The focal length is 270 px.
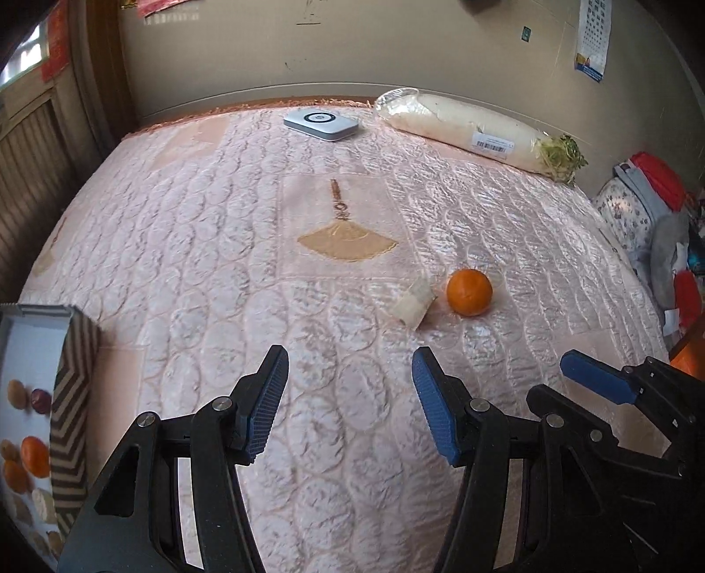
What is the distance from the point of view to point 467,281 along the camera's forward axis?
165mm

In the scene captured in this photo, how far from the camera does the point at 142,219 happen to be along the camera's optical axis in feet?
0.694

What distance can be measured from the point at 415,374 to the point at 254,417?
0.072m

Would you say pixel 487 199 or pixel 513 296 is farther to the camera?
pixel 487 199

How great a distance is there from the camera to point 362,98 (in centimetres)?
42.0

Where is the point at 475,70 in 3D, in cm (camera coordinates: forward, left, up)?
(47.9, -33.2, 57.0)

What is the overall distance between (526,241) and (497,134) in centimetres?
16.0

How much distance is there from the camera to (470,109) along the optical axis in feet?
0.897

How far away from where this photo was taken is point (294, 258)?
196 mm

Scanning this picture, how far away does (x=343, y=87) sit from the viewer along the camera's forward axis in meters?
0.518

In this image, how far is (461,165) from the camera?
29.7 cm

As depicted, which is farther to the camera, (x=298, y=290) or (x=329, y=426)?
(x=298, y=290)

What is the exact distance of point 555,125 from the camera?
1.933ft

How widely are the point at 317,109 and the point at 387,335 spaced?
338mm

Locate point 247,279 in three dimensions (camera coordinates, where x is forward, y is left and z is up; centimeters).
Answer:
(18.1, 7.1, 0.6)

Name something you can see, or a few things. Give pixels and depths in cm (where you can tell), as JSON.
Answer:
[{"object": "pale beige chunk", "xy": [414, 305], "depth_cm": 15.2}, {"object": "zigzag-patterned tray", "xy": [73, 388]}, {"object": "wrapped white radish", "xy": [476, 130], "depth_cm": 27.9}, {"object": "orange", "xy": [468, 292], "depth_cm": 16.3}]

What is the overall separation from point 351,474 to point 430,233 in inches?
7.48

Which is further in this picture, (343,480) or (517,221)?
(517,221)
